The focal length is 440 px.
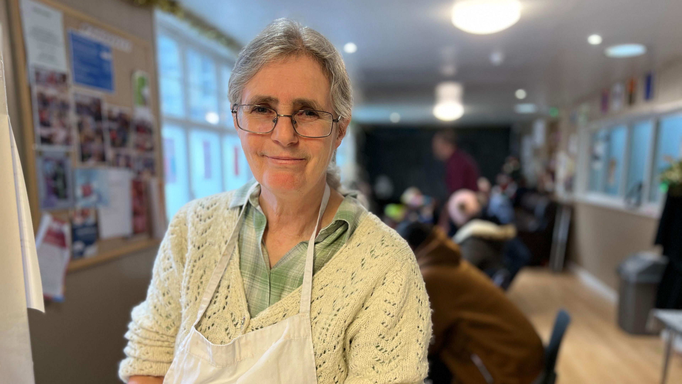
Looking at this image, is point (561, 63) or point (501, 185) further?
point (501, 185)

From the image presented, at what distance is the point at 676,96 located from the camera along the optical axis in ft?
12.6

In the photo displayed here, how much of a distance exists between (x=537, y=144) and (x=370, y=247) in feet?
31.2

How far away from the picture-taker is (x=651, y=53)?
3473 millimetres

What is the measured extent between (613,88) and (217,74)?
4.51 m

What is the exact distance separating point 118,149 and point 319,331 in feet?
5.74

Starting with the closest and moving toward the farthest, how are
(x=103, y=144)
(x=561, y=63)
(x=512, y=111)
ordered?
(x=103, y=144) < (x=561, y=63) < (x=512, y=111)

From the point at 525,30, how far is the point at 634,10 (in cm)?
63

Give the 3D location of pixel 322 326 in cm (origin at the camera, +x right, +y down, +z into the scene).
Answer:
(-4, 26, 85)

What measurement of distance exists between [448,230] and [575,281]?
2.51m

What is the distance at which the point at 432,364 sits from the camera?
6.54ft

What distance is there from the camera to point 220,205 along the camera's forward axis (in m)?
1.04

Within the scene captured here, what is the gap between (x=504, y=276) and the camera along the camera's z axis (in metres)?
2.92

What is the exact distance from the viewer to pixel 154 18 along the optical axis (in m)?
2.49

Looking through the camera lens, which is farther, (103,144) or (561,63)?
(561,63)

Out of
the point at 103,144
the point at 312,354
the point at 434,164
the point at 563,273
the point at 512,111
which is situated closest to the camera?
the point at 312,354

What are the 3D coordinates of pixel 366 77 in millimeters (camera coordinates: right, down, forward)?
(277, -1251, 4785)

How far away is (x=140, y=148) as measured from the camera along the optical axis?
2314 millimetres

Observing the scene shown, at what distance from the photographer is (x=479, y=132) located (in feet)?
42.1

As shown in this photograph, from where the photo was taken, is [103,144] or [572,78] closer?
[103,144]

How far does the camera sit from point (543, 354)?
1.83m

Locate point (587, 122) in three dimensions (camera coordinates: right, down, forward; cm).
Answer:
(342, -96, 608)

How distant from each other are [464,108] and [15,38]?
7.33m
